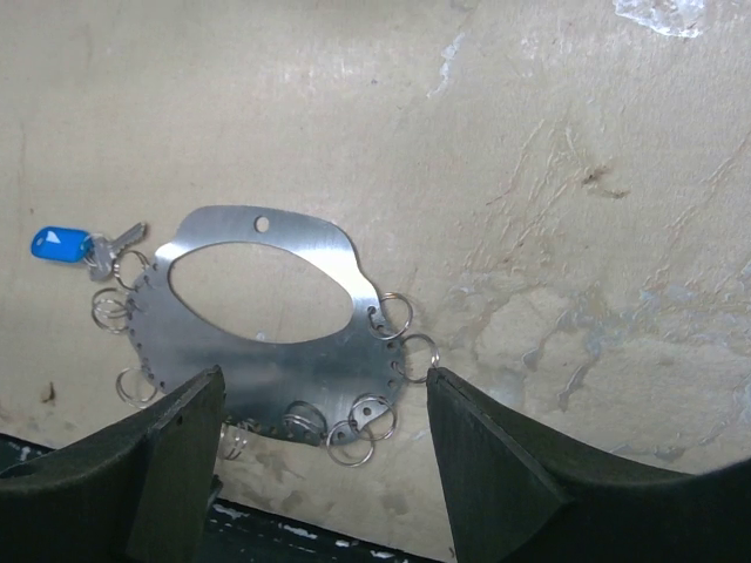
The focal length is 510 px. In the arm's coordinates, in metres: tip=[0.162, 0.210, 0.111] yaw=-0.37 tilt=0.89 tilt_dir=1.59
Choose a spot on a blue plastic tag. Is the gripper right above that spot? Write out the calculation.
Blue plastic tag: pixel (61, 245)
Where the gripper would land: (418, 343)
Offset right in the image ~ -0.223 m
Offset up in the image ~ 0.052 m
Image right, in the arm's axes = (cos(yaw), sin(yaw)) = (cos(-0.37), sin(-0.37)) = (0.932, -0.362)
Image up, in the arm's axes = (-sin(yaw), cos(yaw)) = (0.362, 0.932)
Move = offset right * image right + offset up * image up = -0.223 * (0.932, -0.362) + 0.052 * (0.362, 0.932) = (-0.189, 0.129) m
Goal = tip + move = (0.162, 0.210) + (-0.189, 0.129) = (-0.027, 0.339) m
Length of the move = sqrt((-0.189)**2 + 0.129**2) = 0.229 m
Lined up (within 0.02 m)? 0.229 >= 0.02, so no
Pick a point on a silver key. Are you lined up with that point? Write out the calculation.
Silver key: pixel (106, 251)
Where the gripper would land: (418, 343)
Offset right in the image ~ -0.190 m
Offset up in the image ~ 0.047 m
Image right, in the arm's axes = (cos(yaw), sin(yaw)) = (cos(-0.37), sin(-0.37)) = (0.932, -0.362)
Image up, in the arm's axes = (-sin(yaw), cos(yaw)) = (0.362, 0.932)
Move = offset right * image right + offset up * image up = -0.190 * (0.932, -0.362) + 0.047 * (0.362, 0.932) = (-0.160, 0.113) m
Goal = tip + move = (0.162, 0.210) + (-0.160, 0.113) = (0.002, 0.323) m
Length of the move = sqrt((-0.160)**2 + 0.113**2) = 0.196 m
Lined up (within 0.02 m)? 0.196 >= 0.02, so no
